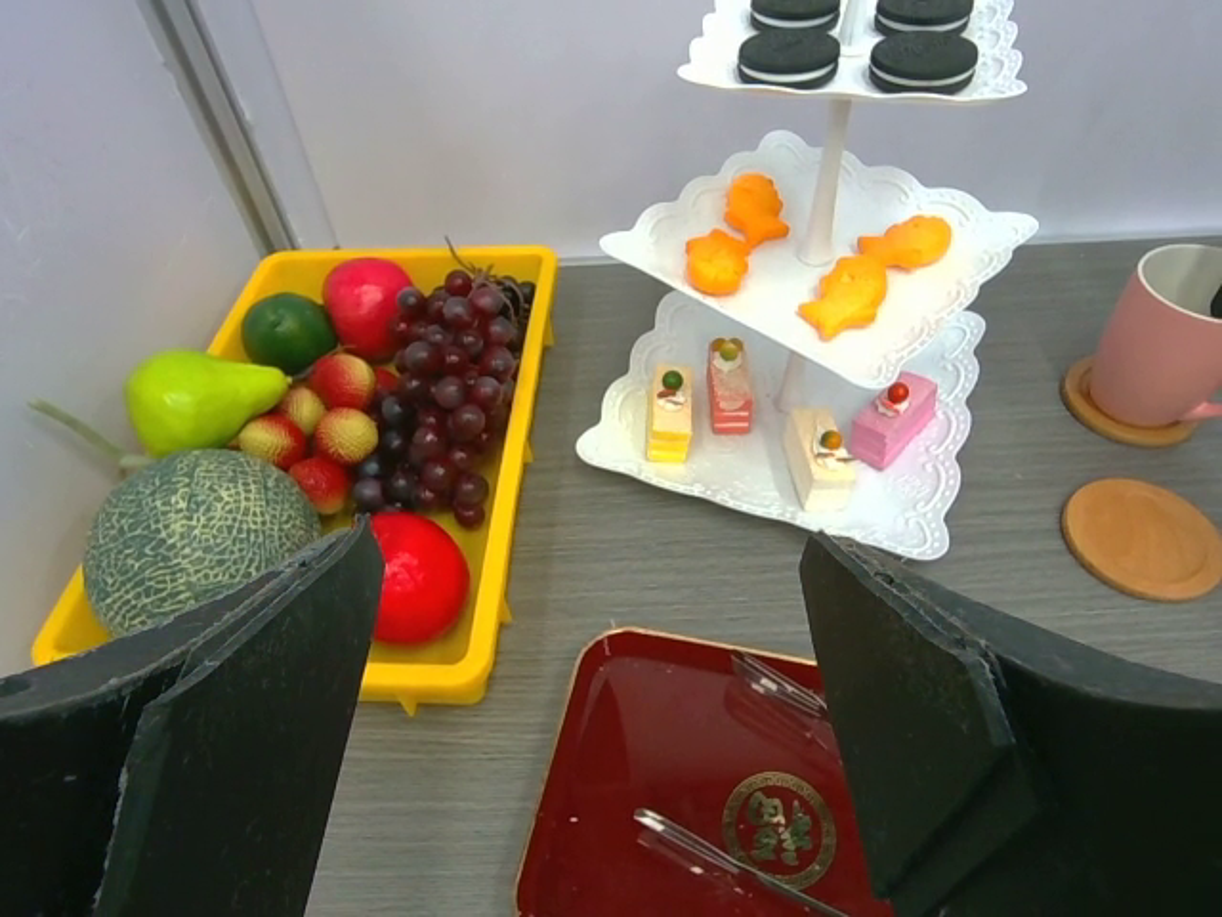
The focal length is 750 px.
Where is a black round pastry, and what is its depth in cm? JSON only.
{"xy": [913, 62], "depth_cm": 32.6}
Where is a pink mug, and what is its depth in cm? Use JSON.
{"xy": [1156, 373], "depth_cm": 47.7}
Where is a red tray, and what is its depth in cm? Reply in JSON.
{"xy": [669, 734], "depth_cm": 40.4}
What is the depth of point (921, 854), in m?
0.099
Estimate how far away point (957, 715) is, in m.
0.088
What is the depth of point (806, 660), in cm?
41.2
